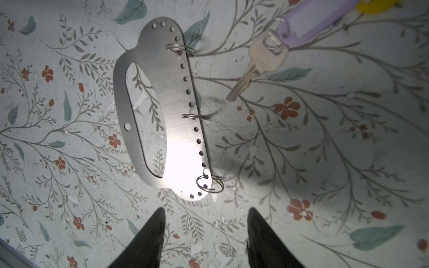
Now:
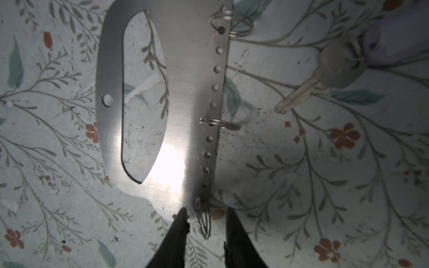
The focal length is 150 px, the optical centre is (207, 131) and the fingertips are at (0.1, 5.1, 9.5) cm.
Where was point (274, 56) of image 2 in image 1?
[217, 61]
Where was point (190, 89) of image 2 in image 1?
[173, 99]
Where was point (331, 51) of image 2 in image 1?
[256, 46]
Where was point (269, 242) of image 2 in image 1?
[247, 207]
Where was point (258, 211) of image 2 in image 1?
[233, 182]
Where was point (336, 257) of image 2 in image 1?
[309, 215]
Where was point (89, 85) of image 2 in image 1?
[106, 110]
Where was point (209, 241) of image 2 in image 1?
[201, 211]
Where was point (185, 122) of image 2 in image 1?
[176, 123]
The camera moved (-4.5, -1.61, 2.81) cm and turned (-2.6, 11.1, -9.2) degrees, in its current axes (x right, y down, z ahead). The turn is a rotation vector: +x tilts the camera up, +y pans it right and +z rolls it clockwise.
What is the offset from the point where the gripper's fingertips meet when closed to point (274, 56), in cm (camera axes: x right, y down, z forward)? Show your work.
In image 1: (217, 61)
Lens distortion: small
Without the rotation = (217, 61) rotated by (2.6, -11.1, 9.2) degrees = (200, 53)
Shift in x = 200 - 274 = -74 px
Pixels from centre = 200 - 207 = -7 px
Depth = (focal length * move right - pixels from centre * move ahead) / shift = (150 * (-4.5) - (-7) * 2.81) / (-74) = (-675 - (-19.67)) / (-74) = -655.33 / (-74) = 8.9 cm
Right of the camera ≈ 3.9 cm
Down from the camera ≈ -4.1 cm
Offset = (right, down, depth) - fingertips = (3.9, -4.1, 8.9) - (0.1, 5.1, 9.5) = (3.8, -9.2, -0.6) cm
Between the fingers? no
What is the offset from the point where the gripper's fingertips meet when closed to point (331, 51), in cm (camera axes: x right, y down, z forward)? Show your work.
In image 1: (256, 46)
Lens distortion: small
Without the rotation = (256, 46) rotated by (2.6, -11.1, 9.2) degrees = (239, 48)
Shift in x = 239 - 331 = -92 px
Pixels from centre = 239 - 207 = 32 px
Depth = (focal length * move right - pixels from centre * move ahead) / shift = (150 * (-4.5) - 32 * 2.81) / (-92) = (-675 - 89.92) / (-92) = -764.92 / (-92) = 8.3 cm
Right of the camera ≈ 6.9 cm
Down from the camera ≈ -4.1 cm
Offset = (right, down, depth) - fingertips = (6.9, -4.1, 8.3) - (0.1, 5.1, 9.5) = (6.8, -9.2, -1.2) cm
Between the fingers? no
